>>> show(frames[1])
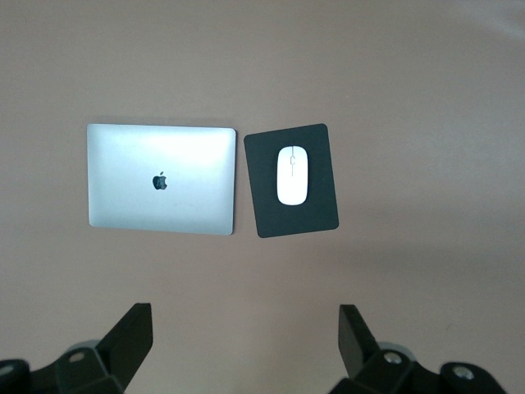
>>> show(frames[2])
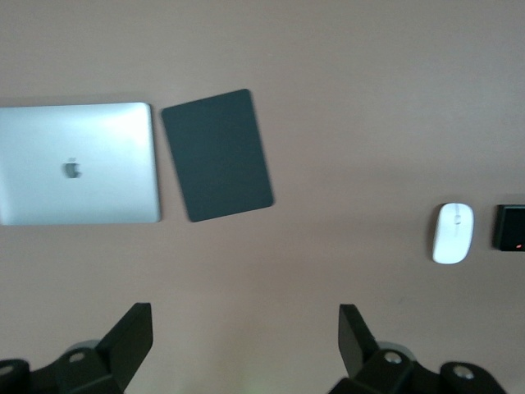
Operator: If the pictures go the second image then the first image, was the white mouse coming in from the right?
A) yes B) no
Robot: A
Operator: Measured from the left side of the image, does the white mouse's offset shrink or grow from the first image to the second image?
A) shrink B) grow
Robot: B
